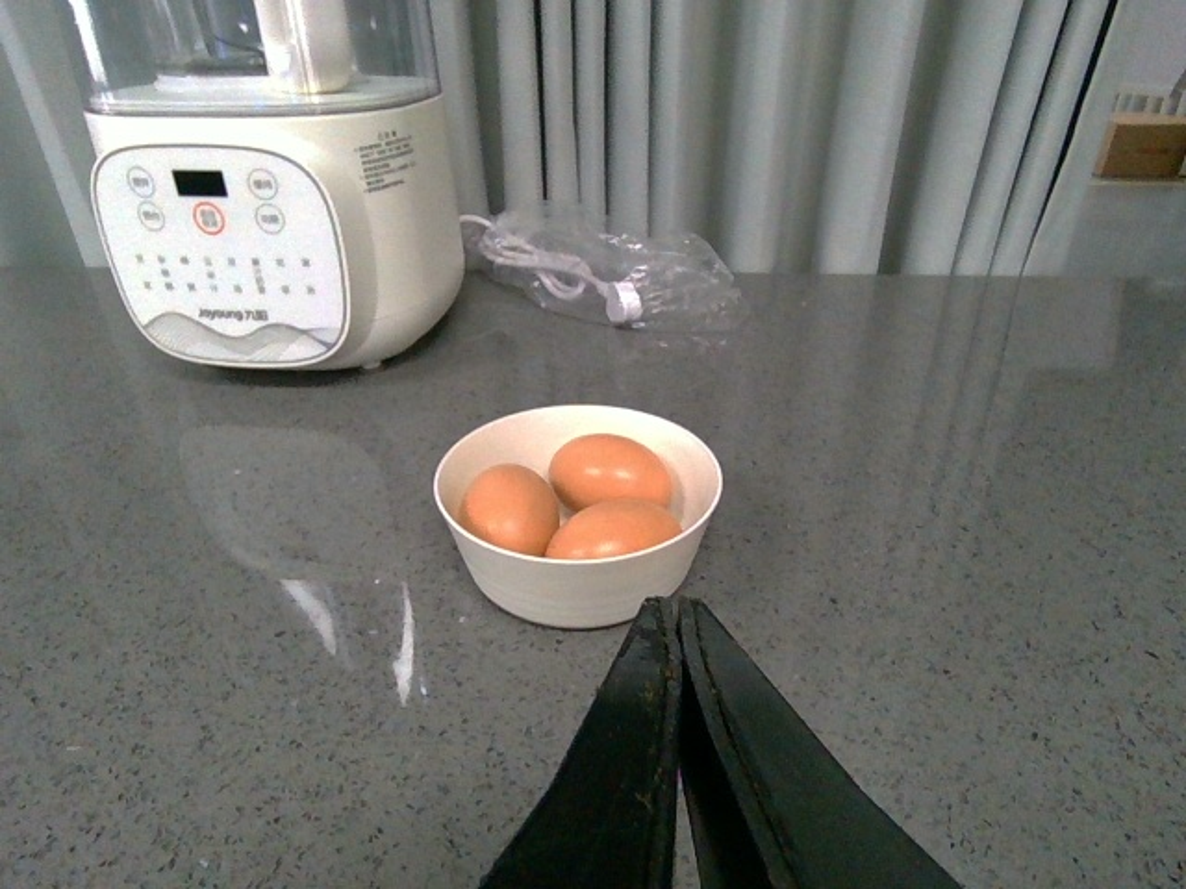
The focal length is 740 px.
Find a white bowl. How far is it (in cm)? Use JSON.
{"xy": [566, 593], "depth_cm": 27.3}
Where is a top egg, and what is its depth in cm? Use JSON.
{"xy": [599, 467], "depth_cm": 32.9}
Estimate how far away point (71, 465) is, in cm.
40.9
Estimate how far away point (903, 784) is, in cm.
23.5
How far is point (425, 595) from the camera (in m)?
0.31
